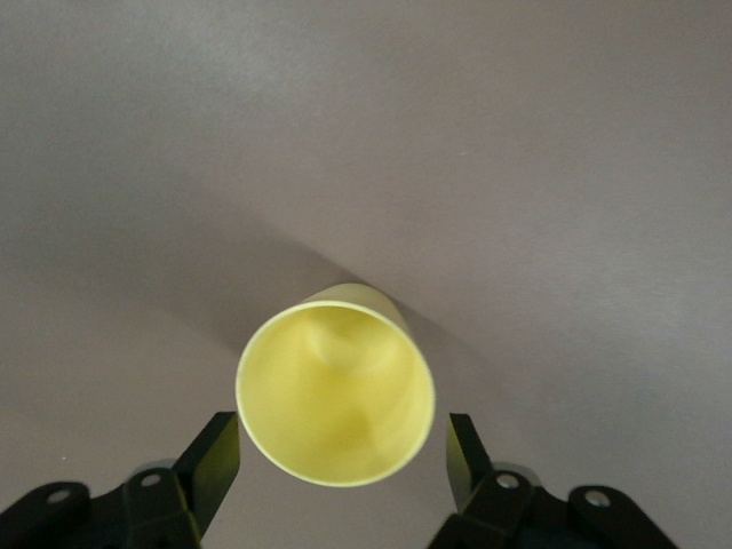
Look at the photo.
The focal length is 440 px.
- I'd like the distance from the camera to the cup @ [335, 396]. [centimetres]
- 22.3 centimetres
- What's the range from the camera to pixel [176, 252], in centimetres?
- 24.2 centimetres
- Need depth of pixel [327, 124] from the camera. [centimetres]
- 22.5 centimetres
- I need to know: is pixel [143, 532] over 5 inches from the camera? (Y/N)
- N
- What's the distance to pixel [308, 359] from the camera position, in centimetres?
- 23.0 centimetres
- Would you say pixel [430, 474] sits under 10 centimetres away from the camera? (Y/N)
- N
